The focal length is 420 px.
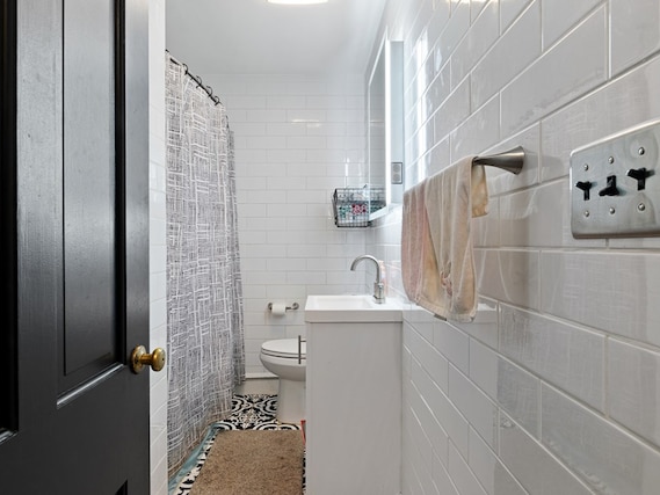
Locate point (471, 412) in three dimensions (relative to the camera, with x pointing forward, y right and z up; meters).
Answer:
(0.96, 0.32, -0.38)

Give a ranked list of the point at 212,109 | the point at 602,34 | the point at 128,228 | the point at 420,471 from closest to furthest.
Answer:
1. the point at 602,34
2. the point at 128,228
3. the point at 420,471
4. the point at 212,109

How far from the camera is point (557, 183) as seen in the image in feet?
2.03

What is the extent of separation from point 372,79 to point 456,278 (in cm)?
193

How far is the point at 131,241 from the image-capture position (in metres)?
0.85

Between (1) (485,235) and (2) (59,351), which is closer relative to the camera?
(2) (59,351)

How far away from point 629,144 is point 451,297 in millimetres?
426

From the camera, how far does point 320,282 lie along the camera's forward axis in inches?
125

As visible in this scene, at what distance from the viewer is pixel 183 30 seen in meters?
2.50

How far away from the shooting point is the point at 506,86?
789 millimetres

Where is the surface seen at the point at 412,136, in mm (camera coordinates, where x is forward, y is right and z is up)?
(1617, 316, 429)

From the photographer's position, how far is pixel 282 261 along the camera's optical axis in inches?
125

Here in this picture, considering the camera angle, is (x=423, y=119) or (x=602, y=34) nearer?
(x=602, y=34)

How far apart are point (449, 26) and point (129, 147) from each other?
34.1 inches

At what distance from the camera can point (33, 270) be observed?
542 mm

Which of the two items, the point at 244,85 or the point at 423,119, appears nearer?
the point at 423,119

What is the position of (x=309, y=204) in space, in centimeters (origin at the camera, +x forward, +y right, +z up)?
(319, -16, 33)

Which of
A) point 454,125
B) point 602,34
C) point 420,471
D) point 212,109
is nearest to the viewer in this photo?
point 602,34

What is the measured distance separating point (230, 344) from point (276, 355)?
439 mm

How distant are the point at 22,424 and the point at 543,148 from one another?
0.83 metres

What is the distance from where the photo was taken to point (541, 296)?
0.66m

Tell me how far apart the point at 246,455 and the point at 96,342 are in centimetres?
172

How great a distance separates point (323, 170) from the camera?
3.20m
